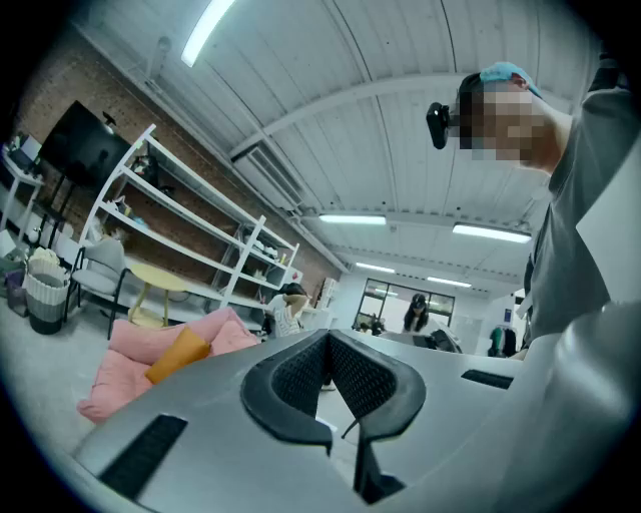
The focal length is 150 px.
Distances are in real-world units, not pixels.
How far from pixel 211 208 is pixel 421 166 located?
3058mm

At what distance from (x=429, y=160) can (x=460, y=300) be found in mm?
5338

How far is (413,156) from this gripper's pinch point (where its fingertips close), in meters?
2.022

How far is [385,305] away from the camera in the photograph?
18.155 ft

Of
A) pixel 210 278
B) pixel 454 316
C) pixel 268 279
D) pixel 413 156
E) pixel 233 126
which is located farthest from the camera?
pixel 454 316

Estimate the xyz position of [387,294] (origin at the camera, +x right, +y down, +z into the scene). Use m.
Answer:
(2.411, 1.507, 5.659)

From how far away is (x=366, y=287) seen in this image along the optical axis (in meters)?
6.135

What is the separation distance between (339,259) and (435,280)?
3336mm

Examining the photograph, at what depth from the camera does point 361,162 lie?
1786 mm

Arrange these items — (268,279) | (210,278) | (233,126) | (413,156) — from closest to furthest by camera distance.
(413,156) < (233,126) < (210,278) < (268,279)

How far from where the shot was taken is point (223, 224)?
7.562 feet

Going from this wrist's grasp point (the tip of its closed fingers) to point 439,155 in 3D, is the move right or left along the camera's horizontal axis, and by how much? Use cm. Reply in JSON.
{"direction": "right", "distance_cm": 122.3}

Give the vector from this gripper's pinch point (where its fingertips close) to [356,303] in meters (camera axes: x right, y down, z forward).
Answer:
(1.207, 1.846, 5.786)

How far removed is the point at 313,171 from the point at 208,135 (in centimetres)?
196.7

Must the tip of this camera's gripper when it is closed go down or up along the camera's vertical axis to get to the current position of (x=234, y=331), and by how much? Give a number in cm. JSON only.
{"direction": "down", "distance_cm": 33.9}

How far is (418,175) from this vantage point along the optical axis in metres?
1.616

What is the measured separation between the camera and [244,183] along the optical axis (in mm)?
2433

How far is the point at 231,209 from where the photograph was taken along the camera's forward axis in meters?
2.010

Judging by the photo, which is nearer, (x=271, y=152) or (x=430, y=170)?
(x=430, y=170)

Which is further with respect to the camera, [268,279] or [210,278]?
[268,279]

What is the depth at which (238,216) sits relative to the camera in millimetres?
2268

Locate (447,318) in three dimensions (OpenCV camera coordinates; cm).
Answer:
(431.2, 221.8, 434.5)

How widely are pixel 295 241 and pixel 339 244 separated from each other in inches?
59.26

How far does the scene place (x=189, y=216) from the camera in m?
1.395

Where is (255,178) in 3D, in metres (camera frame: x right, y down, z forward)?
(-1.196, -1.322, 2.314)

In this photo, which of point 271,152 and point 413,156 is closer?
point 413,156

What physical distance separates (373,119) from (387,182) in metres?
0.896
